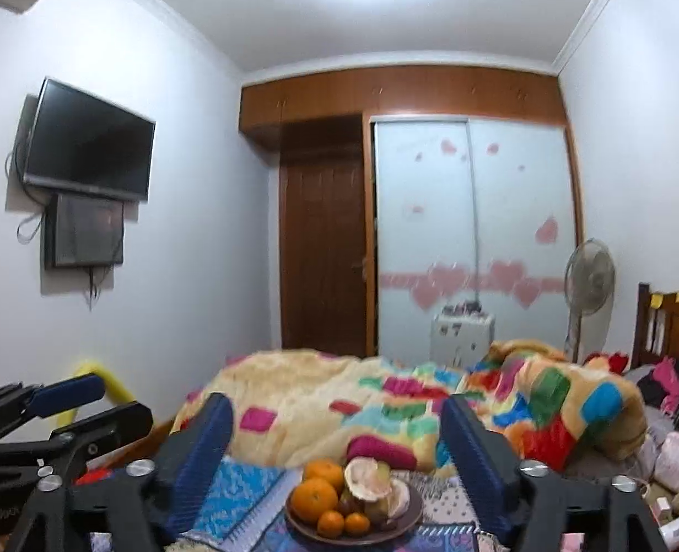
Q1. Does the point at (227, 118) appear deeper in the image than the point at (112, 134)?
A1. yes

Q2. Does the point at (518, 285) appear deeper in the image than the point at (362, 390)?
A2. yes

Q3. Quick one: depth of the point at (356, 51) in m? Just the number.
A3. 2.18

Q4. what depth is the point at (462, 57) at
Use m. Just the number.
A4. 2.08

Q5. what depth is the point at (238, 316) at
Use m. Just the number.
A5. 2.56

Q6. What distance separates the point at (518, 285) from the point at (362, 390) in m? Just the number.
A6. 1.58

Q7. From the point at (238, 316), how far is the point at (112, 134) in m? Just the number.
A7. 1.70

